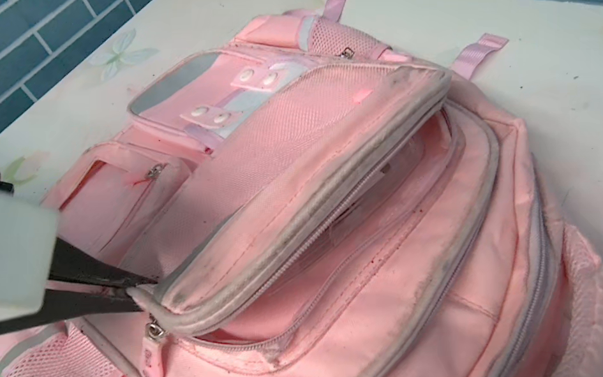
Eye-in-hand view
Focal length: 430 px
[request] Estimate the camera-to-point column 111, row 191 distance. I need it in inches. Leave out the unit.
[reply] 13.3
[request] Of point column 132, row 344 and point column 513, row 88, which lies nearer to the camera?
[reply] point column 132, row 344
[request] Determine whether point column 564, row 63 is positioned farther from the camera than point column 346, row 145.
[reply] Yep.
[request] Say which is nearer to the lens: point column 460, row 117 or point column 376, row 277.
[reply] point column 376, row 277
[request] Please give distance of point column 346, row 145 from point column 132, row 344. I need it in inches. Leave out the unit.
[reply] 6.1
